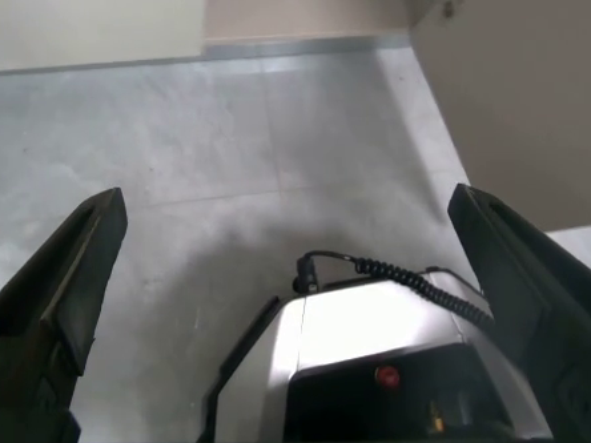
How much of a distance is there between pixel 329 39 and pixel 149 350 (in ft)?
2.040

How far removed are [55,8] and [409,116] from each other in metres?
0.670

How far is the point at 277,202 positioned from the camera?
0.820 meters

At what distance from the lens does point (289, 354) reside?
53.8 cm

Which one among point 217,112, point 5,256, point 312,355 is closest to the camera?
point 312,355

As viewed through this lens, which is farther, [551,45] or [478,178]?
[478,178]

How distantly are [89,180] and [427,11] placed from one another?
2.196ft

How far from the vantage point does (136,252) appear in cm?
74.3

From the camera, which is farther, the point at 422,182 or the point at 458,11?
the point at 422,182

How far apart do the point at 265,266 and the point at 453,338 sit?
0.338 meters

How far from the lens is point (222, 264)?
2.547 ft

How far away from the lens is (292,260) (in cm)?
80.9

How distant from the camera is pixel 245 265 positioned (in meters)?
0.786

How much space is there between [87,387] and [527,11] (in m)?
0.868

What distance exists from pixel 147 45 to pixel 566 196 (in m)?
0.623

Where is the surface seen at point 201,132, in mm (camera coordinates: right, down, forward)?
(-176, -167, 803)

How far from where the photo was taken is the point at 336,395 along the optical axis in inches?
21.50

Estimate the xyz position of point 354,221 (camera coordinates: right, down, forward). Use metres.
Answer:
(0.113, 0.000, 0.853)

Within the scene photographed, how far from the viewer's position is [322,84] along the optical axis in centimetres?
87.5

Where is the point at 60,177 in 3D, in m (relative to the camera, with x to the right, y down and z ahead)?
(-0.412, -0.077, 0.730)

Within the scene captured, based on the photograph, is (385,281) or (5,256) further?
(5,256)

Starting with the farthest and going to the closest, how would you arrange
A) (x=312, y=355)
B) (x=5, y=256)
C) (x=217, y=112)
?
(x=217, y=112) > (x=5, y=256) > (x=312, y=355)

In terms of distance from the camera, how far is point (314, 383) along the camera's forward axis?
543mm
